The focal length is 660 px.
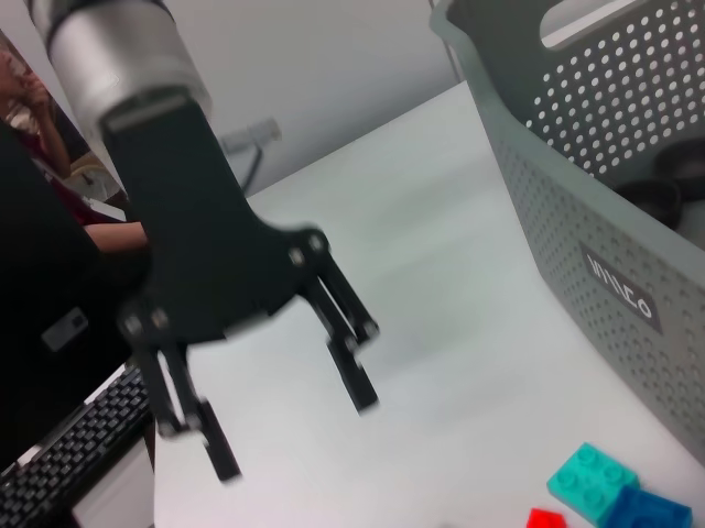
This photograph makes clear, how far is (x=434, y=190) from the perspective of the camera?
0.604 metres

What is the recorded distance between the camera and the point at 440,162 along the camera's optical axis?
63.7cm

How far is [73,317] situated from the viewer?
2.522 ft

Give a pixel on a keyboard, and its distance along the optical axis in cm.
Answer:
(66,468), 84.5 cm

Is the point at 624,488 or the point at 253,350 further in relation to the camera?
the point at 253,350

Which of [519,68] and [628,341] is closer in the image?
[628,341]

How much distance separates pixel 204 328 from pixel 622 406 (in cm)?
22.6

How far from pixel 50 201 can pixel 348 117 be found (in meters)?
0.338

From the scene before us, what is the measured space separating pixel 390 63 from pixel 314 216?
214 millimetres

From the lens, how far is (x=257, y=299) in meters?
0.287

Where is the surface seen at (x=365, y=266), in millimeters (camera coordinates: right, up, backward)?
(5, 2, -563)

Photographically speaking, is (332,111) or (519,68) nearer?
(519,68)

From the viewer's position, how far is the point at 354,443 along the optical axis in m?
0.423

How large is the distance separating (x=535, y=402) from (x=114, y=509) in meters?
0.577

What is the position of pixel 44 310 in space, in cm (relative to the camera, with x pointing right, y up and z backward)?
(-34.6, -4.6, -74.2)

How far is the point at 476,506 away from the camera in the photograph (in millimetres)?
354

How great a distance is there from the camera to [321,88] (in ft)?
2.463

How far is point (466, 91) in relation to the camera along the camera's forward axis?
724 mm
